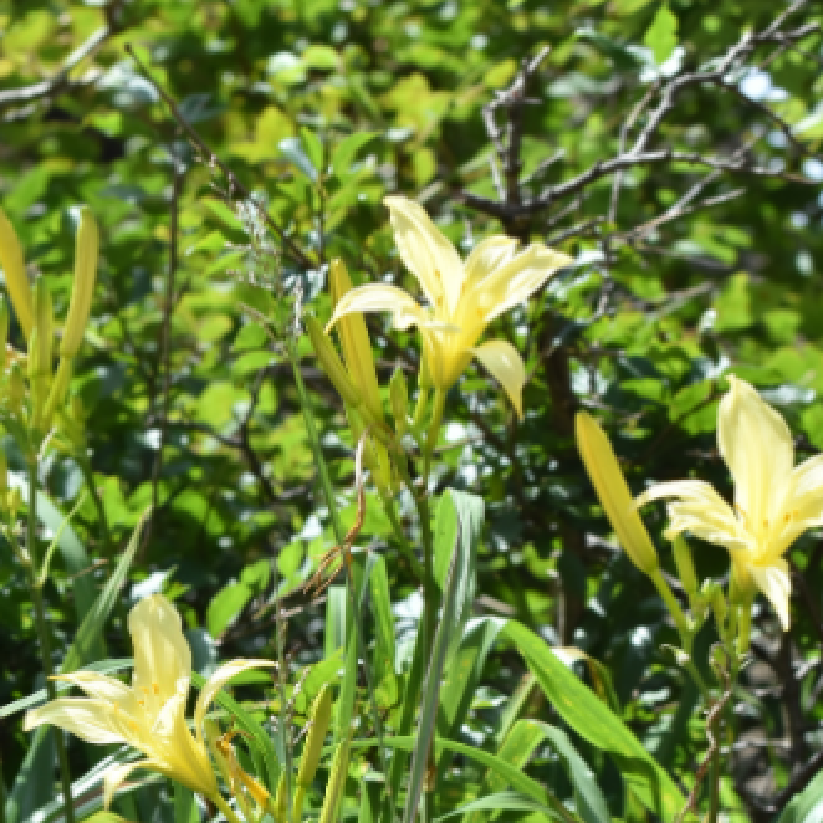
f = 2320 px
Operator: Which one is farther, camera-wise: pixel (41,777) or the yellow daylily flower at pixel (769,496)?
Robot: pixel (41,777)
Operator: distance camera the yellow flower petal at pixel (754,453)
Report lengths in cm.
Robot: 95.2 cm
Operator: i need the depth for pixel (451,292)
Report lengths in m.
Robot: 0.970 m
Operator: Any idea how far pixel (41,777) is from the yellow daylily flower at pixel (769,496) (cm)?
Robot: 45.1 cm
